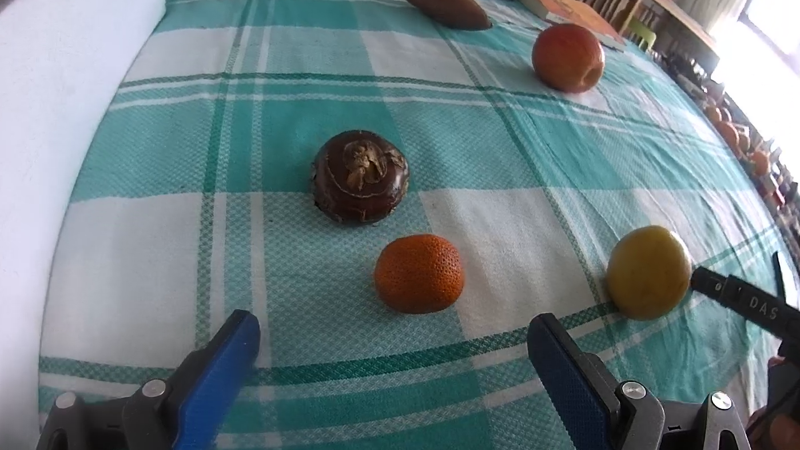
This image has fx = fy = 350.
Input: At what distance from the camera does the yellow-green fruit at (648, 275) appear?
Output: Approximately 13.2 centimetres
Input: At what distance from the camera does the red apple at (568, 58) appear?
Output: Approximately 24.8 centimetres
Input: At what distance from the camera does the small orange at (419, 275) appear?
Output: Approximately 11.4 centimetres
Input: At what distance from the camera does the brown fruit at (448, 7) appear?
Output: Approximately 29.3 centimetres
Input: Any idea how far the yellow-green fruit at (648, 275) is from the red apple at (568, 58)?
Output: Approximately 20.1 centimetres
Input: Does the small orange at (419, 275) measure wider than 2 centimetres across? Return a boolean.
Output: True
